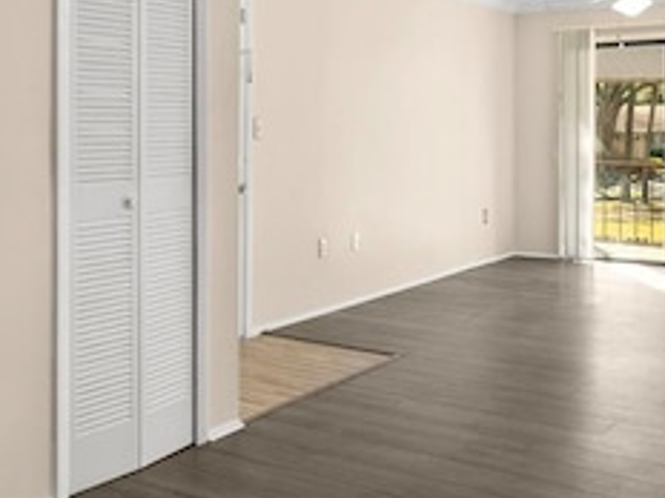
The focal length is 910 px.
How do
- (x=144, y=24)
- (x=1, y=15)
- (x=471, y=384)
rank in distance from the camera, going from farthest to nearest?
(x=471, y=384) > (x=144, y=24) > (x=1, y=15)

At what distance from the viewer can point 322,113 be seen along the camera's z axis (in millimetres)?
6260

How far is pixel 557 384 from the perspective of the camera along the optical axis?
15.5 feet

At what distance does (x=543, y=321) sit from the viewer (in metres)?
6.16

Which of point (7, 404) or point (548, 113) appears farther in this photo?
point (548, 113)

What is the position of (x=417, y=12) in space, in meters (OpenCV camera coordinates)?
(0.69, -1.94, 7.24)

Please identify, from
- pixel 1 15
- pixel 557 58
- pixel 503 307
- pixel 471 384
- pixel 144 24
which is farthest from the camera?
pixel 557 58

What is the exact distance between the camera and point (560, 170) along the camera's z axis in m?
8.62

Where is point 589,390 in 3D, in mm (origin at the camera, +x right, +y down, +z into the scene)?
(1268, 679, 4616)

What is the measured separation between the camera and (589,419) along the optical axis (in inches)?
165

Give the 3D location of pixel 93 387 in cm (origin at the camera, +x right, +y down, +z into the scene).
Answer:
(-87, 49, 341)

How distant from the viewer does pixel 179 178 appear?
3695 millimetres

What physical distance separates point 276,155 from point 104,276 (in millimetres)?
2631

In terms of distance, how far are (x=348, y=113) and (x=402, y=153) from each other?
2.76 feet

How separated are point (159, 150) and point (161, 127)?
9 centimetres

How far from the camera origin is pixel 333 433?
4046mm

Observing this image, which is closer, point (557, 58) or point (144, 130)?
point (144, 130)

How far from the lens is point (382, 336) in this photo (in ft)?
19.0

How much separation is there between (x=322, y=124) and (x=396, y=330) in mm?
1501

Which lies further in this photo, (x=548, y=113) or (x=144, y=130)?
(x=548, y=113)

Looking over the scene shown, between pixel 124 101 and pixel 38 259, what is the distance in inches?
26.7

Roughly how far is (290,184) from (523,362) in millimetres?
1909

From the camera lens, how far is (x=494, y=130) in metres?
8.63
